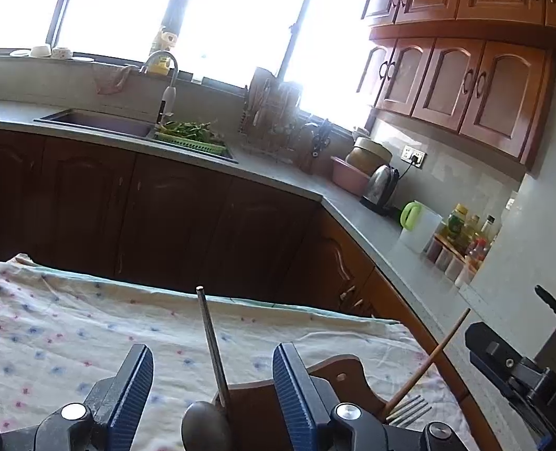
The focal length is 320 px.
Does the metal spoon near 206,441 fall at a range of less than 5 centimetres from the camera? Return a boolean.

False

Say the depth of the cloth-covered table near 41,343. No need to be exact. Spell it out.

Twenty-seven centimetres

What's the length of the vector from the metal spoon near 206,441 to the cloth-covered table near 41,343? No need to be exact. Spell it out.

Twenty-eight centimetres

Need depth of the grey counter near 278,182 from the camera. No need to be exact. Spell it out.

One hundred twenty-one centimetres

So how far away from us is the kettle near 379,187 in this picture? No need to be exact. Spell it out.

One hundred forty-two centimetres

